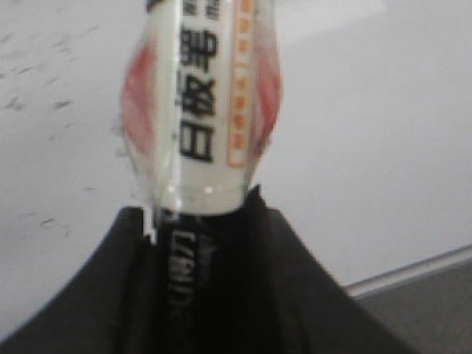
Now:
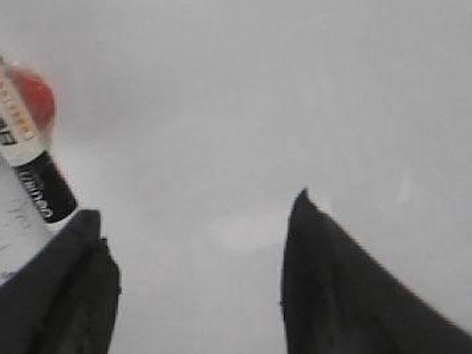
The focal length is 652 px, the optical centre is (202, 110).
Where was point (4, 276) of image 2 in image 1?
[59, 105]
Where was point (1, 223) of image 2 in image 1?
[47, 56]
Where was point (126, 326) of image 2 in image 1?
hidden
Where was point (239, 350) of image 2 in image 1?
[296, 162]
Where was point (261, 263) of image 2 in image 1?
[319, 81]
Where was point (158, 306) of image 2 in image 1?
hidden
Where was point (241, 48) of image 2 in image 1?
out of view
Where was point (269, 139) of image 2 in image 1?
out of view
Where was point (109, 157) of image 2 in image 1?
out of view
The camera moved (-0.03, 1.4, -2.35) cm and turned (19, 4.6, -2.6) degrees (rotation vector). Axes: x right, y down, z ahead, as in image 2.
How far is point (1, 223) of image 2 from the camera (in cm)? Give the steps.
In image 1: (47, 56)
Lens distortion: small
With the camera's turn undone = (47, 56) rotated by (-19, -4.6, 2.6) degrees = (-17, 268)
Parallax in y = 268 - 223 = 45 px
Pixels from centre = 268 - 110 = 158 px
Depth = (focal length * move down - pixels from centre * move ahead) / parallax = (652 * 1.4 - 158 * (-2.35)) / 45 = (912.8 - (-371.3)) / 45 = 1284.1 / 45 = 28.5 cm
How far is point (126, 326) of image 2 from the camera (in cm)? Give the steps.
In image 1: hidden, so can't triangulate
Depth by eye ~ 30.8 cm
